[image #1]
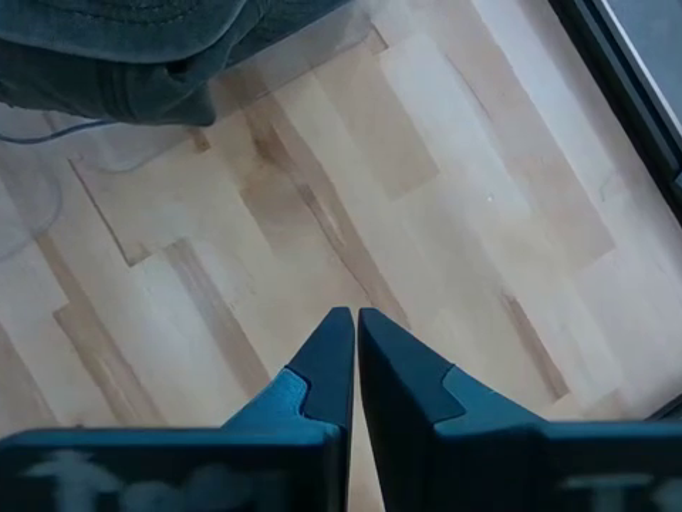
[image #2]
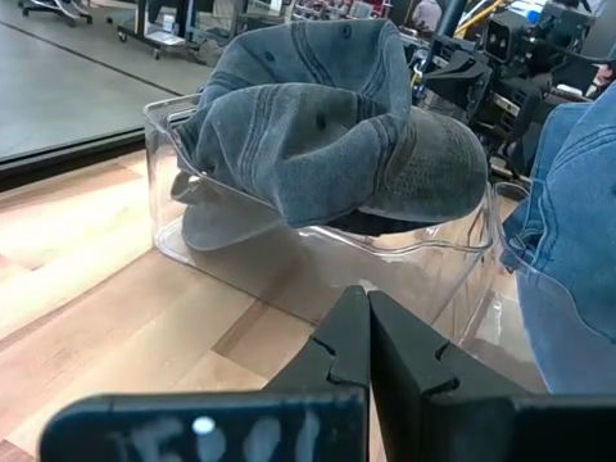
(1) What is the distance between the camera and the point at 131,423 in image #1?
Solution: about 0.292 metres
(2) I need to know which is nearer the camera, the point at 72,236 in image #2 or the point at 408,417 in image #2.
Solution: the point at 408,417 in image #2
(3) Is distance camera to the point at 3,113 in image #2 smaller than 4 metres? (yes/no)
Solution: yes
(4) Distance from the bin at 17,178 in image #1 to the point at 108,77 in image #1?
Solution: about 0.170 metres
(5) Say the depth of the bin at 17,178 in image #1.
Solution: about 0.294 metres
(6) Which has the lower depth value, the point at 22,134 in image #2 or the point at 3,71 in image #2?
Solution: the point at 22,134 in image #2
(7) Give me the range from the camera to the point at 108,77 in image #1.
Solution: about 0.177 metres
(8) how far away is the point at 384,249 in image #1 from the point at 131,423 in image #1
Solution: about 0.203 metres
